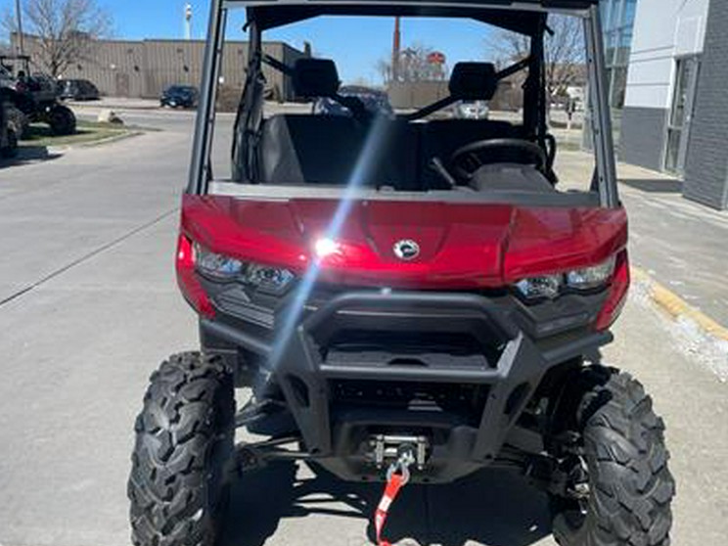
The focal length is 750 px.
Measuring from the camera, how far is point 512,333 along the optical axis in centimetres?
228

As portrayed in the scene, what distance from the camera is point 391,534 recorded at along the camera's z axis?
304 cm

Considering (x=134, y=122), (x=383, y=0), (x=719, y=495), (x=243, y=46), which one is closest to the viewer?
(x=383, y=0)

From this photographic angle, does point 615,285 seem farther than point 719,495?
No

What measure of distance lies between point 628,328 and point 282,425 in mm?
3468

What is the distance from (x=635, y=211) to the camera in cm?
1046

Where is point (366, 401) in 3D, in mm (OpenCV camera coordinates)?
(8, 429, 2508)

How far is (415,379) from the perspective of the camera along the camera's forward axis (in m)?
2.28

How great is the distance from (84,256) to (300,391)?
5.68 meters

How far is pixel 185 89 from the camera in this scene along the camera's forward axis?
47552mm

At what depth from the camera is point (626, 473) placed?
2444 mm

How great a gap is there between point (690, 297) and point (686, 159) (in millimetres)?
6965

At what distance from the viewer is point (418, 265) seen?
2.25m

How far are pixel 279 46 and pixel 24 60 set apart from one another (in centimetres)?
1967

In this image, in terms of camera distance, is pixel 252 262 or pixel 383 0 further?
pixel 383 0

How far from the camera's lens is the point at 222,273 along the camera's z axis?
2429 mm

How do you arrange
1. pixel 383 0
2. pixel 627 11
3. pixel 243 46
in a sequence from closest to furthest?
pixel 383 0 < pixel 243 46 < pixel 627 11

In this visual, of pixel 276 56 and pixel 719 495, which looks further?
pixel 276 56

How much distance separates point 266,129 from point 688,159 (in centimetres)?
1012

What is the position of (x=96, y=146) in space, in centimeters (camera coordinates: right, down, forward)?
(-732, -347, 2042)

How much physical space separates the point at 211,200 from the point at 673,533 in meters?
2.29

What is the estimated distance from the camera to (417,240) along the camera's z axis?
2323 mm

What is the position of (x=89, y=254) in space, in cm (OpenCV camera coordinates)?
(-275, -18, 750)
